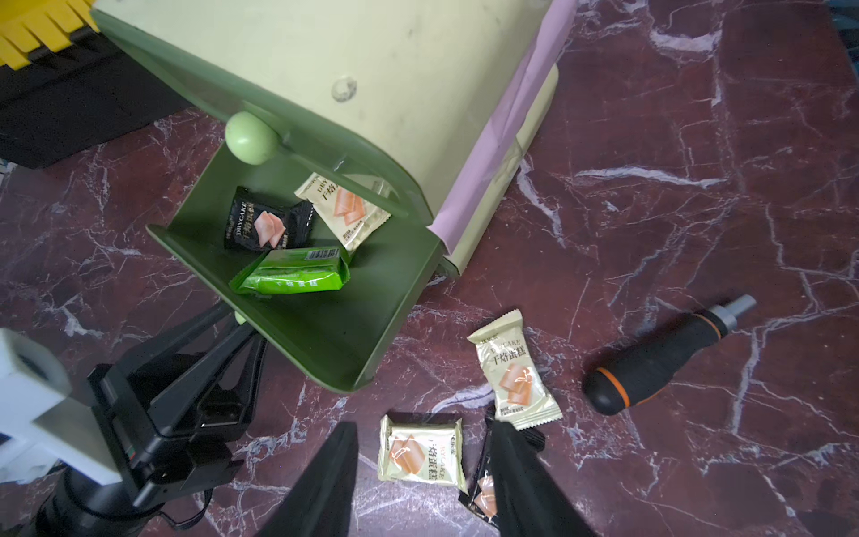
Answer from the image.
**From the camera, how far is the pale yellow packet at (526, 405), in centimetres? Number only.**
25.7

**From the camera, how far is the screwdriver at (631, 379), in centimetres? Number only.**
23.4

**From the camera, how far is the black packet at (246, 209), in centimetres? Number only.**
26.6

